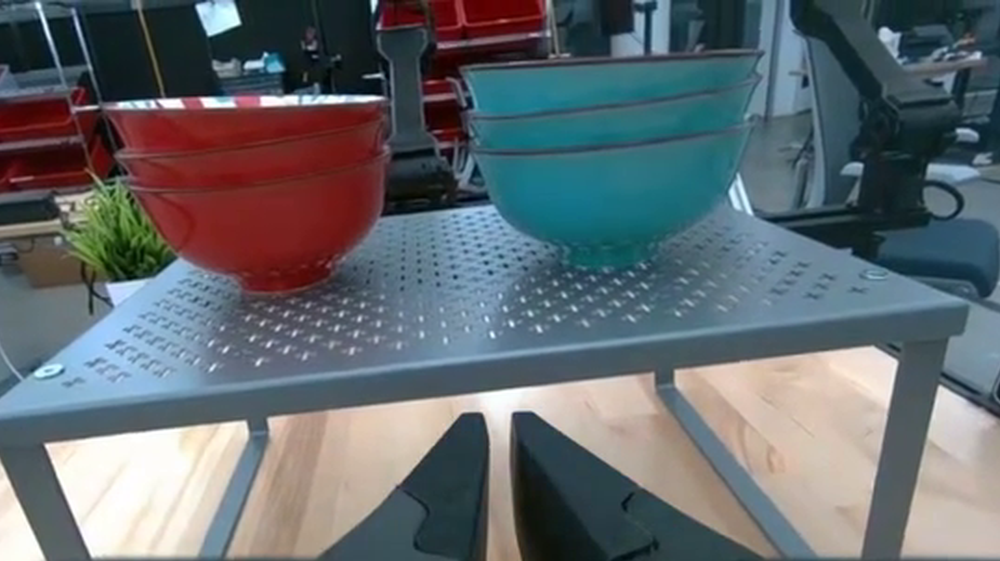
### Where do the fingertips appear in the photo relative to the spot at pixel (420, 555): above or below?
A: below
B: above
B: above

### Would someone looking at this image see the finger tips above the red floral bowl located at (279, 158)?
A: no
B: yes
A: no

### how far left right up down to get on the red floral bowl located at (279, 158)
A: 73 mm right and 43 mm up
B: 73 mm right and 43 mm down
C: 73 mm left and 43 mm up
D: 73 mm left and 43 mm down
C: 73 mm left and 43 mm up

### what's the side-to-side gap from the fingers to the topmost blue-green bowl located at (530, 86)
19 mm right

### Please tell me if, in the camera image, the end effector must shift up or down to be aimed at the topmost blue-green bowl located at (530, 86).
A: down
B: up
B: up

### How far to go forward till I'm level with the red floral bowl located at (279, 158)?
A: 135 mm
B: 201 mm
A: 135 mm

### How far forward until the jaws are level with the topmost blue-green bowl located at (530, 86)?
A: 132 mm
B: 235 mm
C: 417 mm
A: 132 mm

